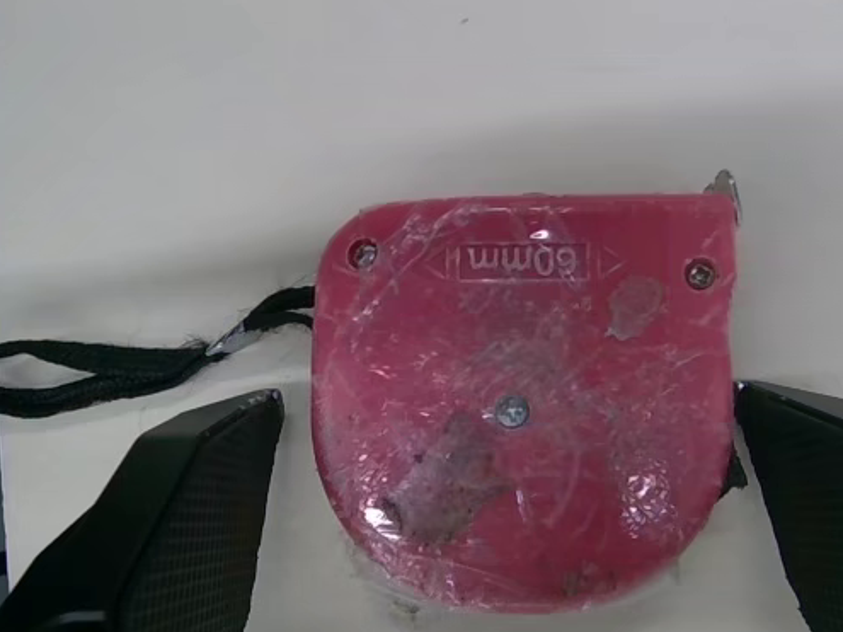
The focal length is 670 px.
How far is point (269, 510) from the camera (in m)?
0.111
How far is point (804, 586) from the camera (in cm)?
8.4
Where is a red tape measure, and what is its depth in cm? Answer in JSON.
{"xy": [528, 392], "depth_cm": 8.6}
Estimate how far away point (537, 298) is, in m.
0.087
